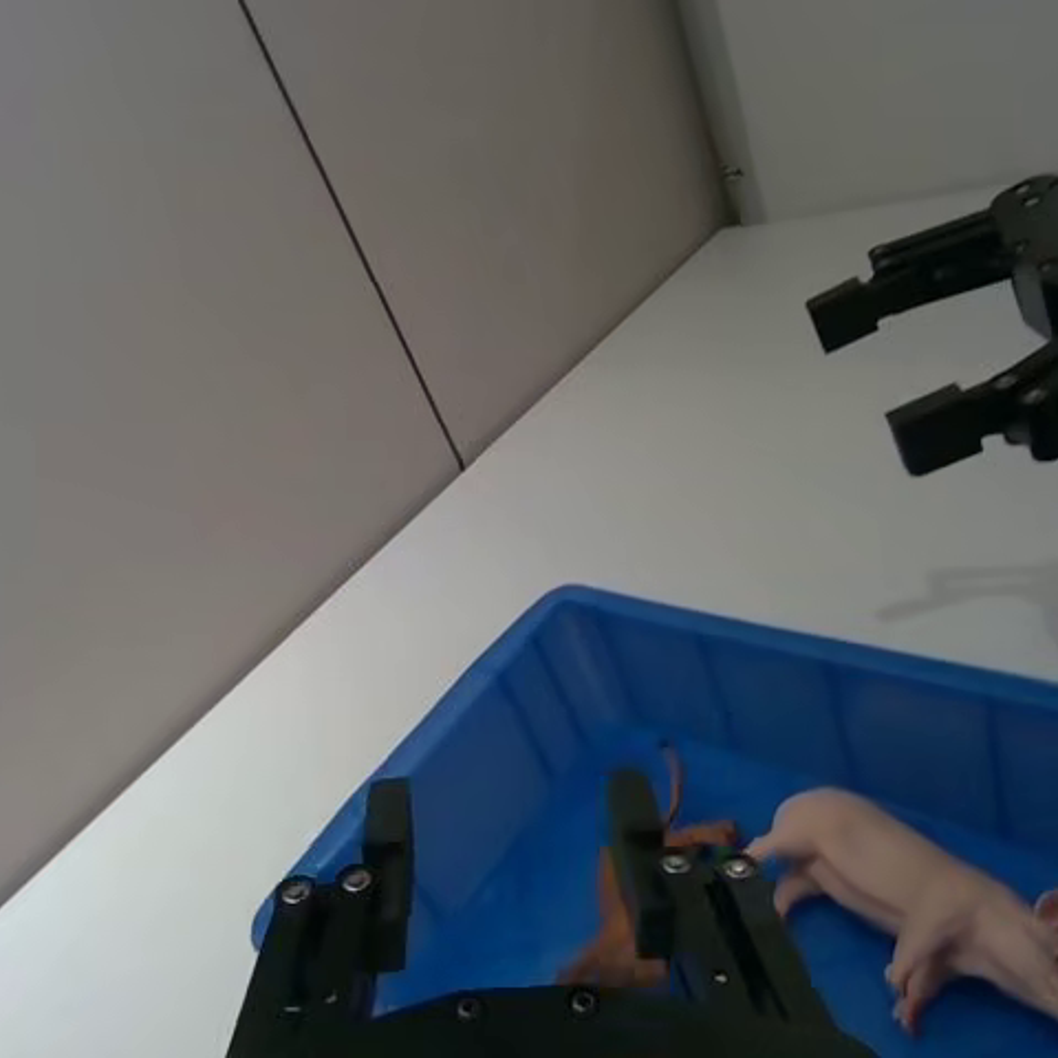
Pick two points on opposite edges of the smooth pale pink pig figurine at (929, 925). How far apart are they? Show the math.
Physical size ≈ 4.4 cm
Edge pixels: (895, 1005), (957, 861)
Apparent size = √((957 − 895)² + (1005 − 861)²) = 157 px
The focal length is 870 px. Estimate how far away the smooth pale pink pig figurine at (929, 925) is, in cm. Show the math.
Depth = focal length × physical size ÷ apparent size = 870 × 4.4 ÷ 157 = 24.4 cm
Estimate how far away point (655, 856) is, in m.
0.165
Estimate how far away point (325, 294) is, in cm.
57.0
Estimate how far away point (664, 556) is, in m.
0.466
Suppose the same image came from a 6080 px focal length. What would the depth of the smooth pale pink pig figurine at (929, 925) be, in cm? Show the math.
Depth = focal length × physical size ÷ apparent size = 6080 × 4.4 ÷ 157 = 170.4 cm
